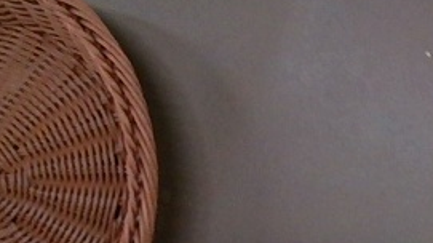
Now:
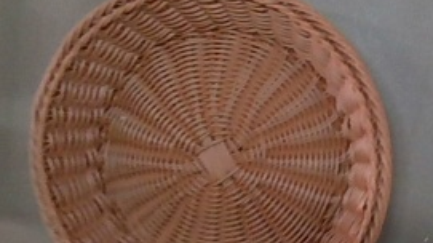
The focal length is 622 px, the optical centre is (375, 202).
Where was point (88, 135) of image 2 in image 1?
out of view
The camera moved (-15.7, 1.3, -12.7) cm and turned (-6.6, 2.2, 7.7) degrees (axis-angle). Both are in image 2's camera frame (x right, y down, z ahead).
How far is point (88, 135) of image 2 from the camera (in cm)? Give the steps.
Match in image 1: out of view, so can't triangulate
Depth by eye: about 53.1 cm
